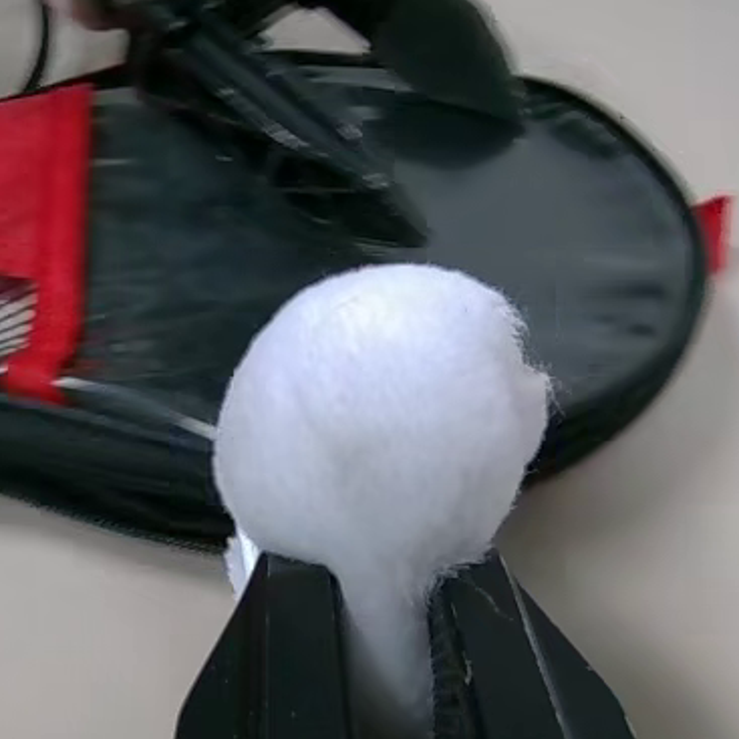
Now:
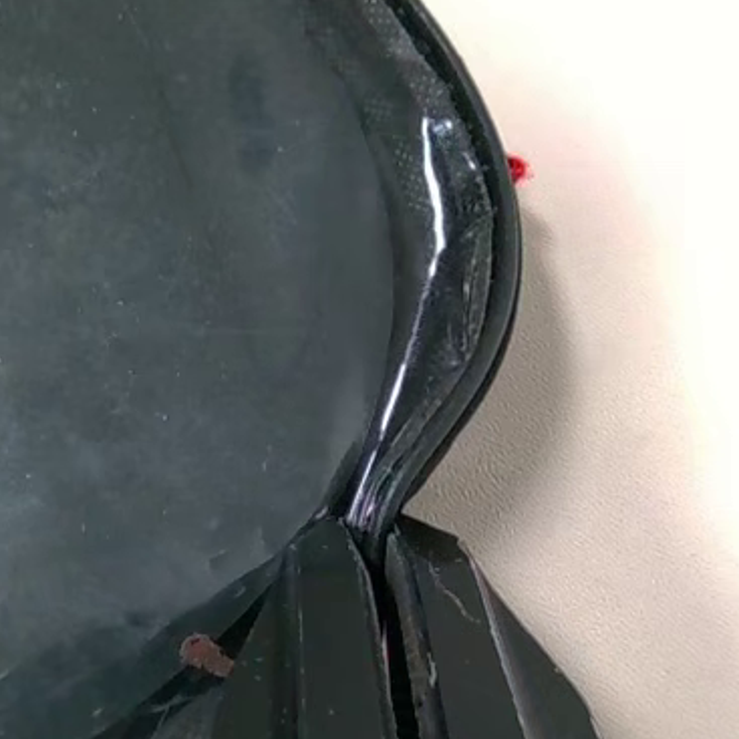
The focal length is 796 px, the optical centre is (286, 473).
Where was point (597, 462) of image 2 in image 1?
out of view
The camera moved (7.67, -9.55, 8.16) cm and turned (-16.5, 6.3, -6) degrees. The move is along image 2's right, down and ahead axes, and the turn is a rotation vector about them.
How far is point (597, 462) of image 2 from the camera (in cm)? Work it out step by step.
Same point in image 1: out of view, so can't triangulate
Depth by eye ≈ 12.0 cm
